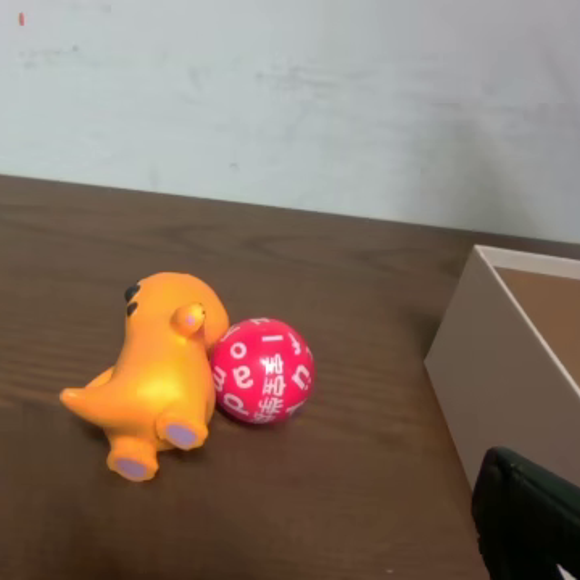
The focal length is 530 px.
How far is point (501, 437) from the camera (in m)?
0.282
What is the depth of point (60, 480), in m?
0.276
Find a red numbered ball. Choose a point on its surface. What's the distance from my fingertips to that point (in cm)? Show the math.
Where the fingertips would meet: pixel (214, 477), depth ≈ 9.5 cm
Red numbered ball: pixel (263, 361), depth ≈ 29.1 cm
Forward = object depth − fingertip depth = 29.1 − 9.5 = 19.6 cm
Right of the fingertips ≈ 2.5 cm
Down from the fingertips ≈ 0.5 cm
Total distance = √(forward² + right² + down²) = √(19.6² + 2.5² + 0.5²) = 19.8 cm
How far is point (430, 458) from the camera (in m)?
0.320
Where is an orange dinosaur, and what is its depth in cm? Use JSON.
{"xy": [147, 400], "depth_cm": 25.3}
